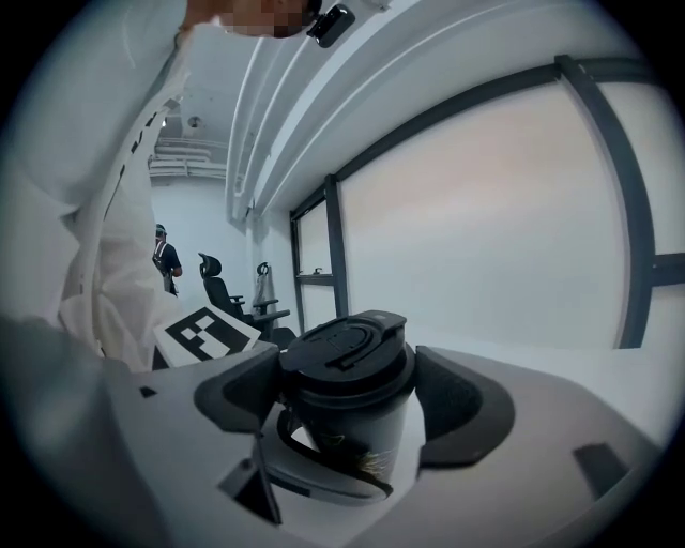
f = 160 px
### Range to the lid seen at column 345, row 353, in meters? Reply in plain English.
It's roughly 0.09 meters from the lens.

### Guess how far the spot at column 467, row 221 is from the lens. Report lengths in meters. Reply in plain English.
About 0.62 meters.

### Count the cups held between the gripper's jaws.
One cup

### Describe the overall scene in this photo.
A gripper's jaws hold a dark cup in a bright, mostly white room. Someone in white clothing is close by on the left, and another person stands in the background near black office seating. Large dark-framed panels fill the right side, and white pipes or beams run along the ceiling.

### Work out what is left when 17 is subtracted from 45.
28

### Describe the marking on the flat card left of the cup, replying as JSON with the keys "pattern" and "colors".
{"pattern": "square marker with a blocky, checker-like design inside a thick border", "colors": ["black", "white"]}

